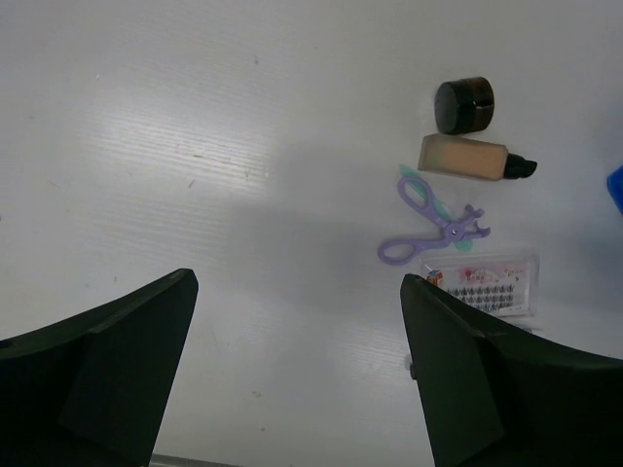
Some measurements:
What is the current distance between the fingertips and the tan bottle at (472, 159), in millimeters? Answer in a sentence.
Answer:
The tan bottle at (472, 159) sits 242 millimeters from the gripper's fingertips.
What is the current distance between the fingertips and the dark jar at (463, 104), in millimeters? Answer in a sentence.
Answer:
The dark jar at (463, 104) sits 234 millimeters from the gripper's fingertips.
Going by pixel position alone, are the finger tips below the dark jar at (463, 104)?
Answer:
Yes.
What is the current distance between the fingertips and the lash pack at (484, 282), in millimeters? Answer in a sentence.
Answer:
The lash pack at (484, 282) sits 289 millimeters from the gripper's fingertips.
